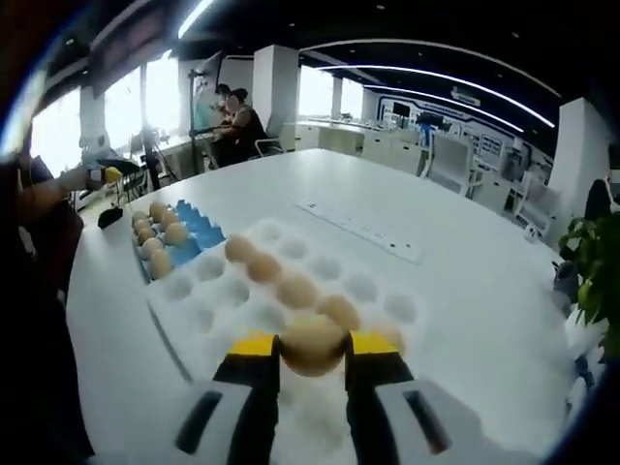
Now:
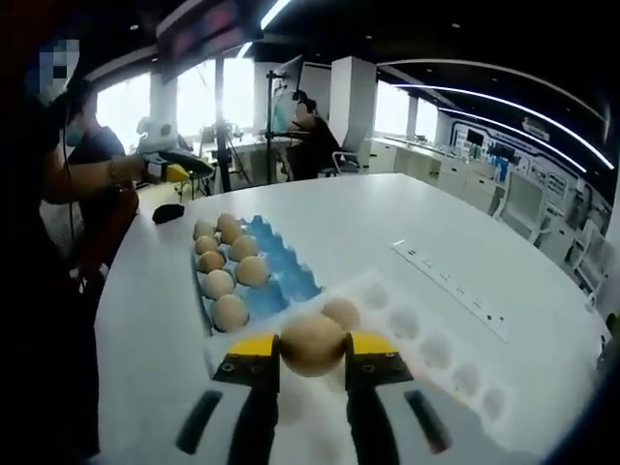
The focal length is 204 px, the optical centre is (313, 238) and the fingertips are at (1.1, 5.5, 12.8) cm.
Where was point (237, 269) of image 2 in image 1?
[165, 235]
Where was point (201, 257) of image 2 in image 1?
[138, 236]
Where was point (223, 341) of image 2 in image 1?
[160, 288]
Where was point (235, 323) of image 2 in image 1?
[164, 270]
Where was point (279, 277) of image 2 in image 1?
[196, 235]
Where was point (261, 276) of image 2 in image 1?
[182, 236]
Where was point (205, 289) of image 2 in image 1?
[143, 255]
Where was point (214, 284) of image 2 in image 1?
[148, 249]
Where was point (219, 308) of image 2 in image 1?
[153, 264]
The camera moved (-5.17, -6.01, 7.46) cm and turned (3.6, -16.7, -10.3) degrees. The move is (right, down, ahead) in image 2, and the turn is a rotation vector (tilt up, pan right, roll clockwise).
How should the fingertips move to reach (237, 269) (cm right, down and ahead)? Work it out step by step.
Same point in image 1: (165, 235)
Lens distortion: too large to triangulate
Estimated depth ≈ 24.2 cm
Right of the camera ≈ -9.5 cm
Down from the camera ≈ 4.0 cm
Offset = (right, down, depth) − fingertips = (-9.5, 4.0, 24.2) − (1.1, 5.5, 12.8) = (-10.6, -1.5, 11.4) cm
Between the fingers? no
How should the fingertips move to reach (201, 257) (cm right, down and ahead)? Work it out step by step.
Same point in image 1: (138, 236)
Lens distortion: too large to triangulate
Estimated depth ≈ 25.1 cm
Right of the camera ≈ -15.5 cm
Down from the camera ≈ 2.6 cm
Offset = (right, down, depth) − fingertips = (-15.5, 2.6, 25.1) − (1.1, 5.5, 12.8) = (-16.6, -2.9, 12.3) cm
Between the fingers? no
